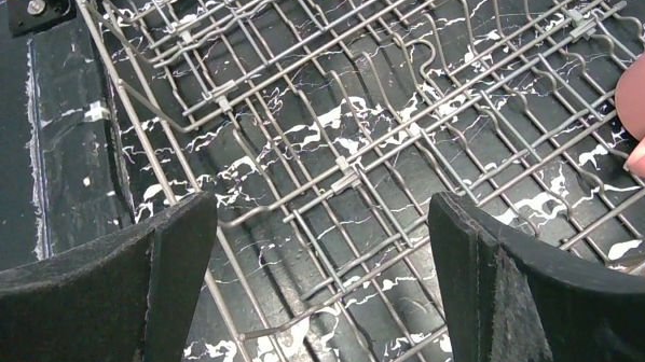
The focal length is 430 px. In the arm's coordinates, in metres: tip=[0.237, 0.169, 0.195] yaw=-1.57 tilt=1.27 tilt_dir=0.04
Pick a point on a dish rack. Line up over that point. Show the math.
Dish rack: pixel (310, 7)
Going straight down, the gripper lands at: (363, 264)
Offset right in the picture ≈ -0.044 m
Offset up in the picture ≈ 0.238 m
Picture right, in the arm's axes = (cos(yaw), sin(yaw)) = (cos(-1.57), sin(-1.57)) = (0.001, -1.000)
Picture up, in the arm's axes = (-sin(yaw), cos(yaw)) = (1.000, 0.001)
Move = offset right · picture right + offset up · picture up = -0.044 · (0.001, -1.000) + 0.238 · (1.000, 0.001) = (0.238, 0.044) m
New position = tip + move = (0.237, 0.169) + (0.238, 0.044) = (0.475, 0.213) m
Distance to move = √(0.238² + 0.044²) = 0.242 m
Lined up already (within 0.02 m)? 0.242 ≥ 0.02, so no
